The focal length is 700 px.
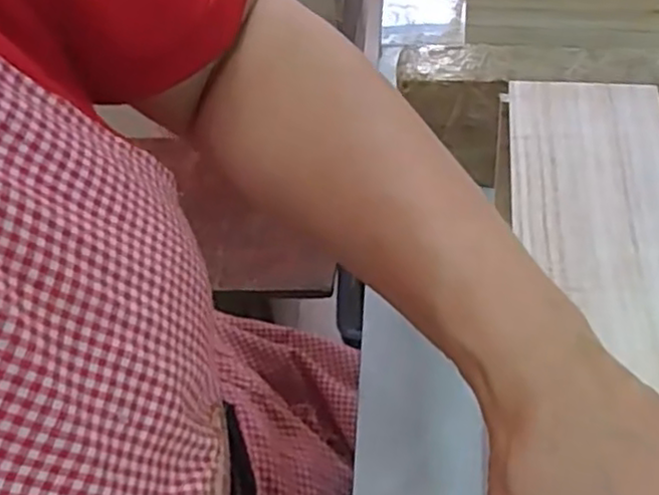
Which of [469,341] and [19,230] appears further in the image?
[469,341]

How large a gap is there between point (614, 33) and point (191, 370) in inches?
17.40

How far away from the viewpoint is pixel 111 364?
8.22 inches

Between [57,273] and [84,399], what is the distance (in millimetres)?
34

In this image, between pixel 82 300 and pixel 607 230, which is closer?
pixel 82 300

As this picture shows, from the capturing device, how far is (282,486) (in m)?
0.394

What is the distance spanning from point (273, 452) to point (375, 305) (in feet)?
0.375

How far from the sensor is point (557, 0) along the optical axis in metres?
0.508

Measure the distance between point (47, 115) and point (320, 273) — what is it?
58.6 cm

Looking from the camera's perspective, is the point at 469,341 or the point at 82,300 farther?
the point at 469,341

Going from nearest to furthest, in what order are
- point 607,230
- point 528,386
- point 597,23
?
1. point 528,386
2. point 607,230
3. point 597,23

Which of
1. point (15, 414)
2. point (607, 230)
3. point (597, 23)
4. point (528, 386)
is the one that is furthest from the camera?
point (597, 23)

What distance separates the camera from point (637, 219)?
12.57 inches

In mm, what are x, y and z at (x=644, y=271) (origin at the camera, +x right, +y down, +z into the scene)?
(142, 11, 298)

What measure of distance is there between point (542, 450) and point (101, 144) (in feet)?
0.540

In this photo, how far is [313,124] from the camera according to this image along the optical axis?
0.918 ft

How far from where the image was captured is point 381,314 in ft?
1.527

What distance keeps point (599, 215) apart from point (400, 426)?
0.560 feet

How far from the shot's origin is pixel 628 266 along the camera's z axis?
0.301m

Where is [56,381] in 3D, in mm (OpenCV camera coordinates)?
(-67, 33, 194)

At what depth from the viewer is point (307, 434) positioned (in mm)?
432

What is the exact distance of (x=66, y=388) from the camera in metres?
0.196

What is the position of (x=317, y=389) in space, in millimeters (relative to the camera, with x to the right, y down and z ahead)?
(-5, 93, 480)
